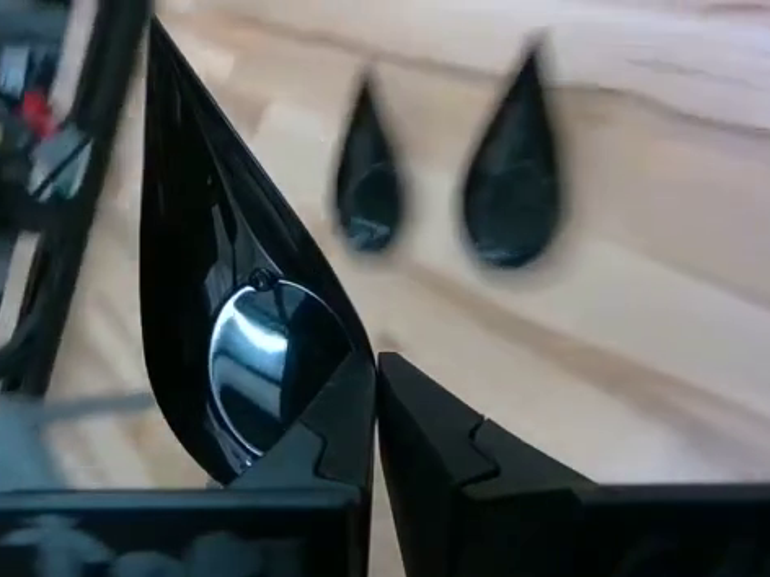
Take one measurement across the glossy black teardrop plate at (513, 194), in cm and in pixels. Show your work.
Physical size ≈ 3.6 cm
Edge pixels: (471, 162), (557, 154)
Size in pixels = √((557 - 471)² + (162 - 154)²) = 86 px
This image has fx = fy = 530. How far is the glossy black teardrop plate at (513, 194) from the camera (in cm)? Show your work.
Depth = focal length × physical size / size in pixels = 530 × 3.6 / 86 = 22.2 cm
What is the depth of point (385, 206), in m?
0.28
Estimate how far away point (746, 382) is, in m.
0.18
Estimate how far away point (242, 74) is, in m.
0.38
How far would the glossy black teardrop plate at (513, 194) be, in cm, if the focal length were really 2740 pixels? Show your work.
Depth = focal length × physical size / size in pixels = 2740 × 3.6 / 86 = 114.7 cm
